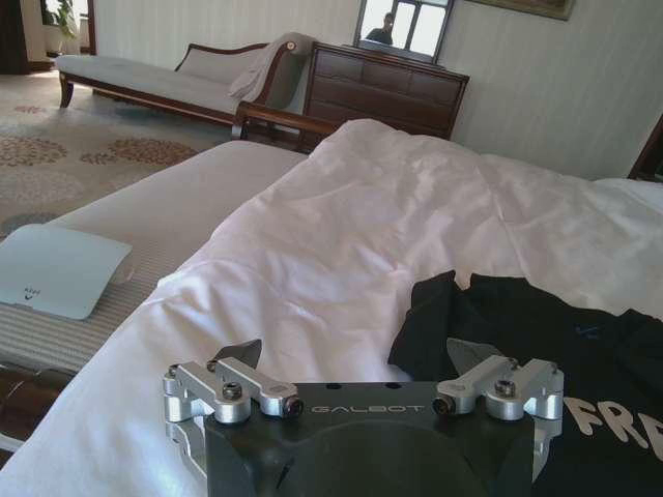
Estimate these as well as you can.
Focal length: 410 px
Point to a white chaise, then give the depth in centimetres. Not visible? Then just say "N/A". [177, 78], 330cm
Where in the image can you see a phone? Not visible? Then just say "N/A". N/A
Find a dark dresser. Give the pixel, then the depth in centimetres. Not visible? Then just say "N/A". [383, 87], 298cm
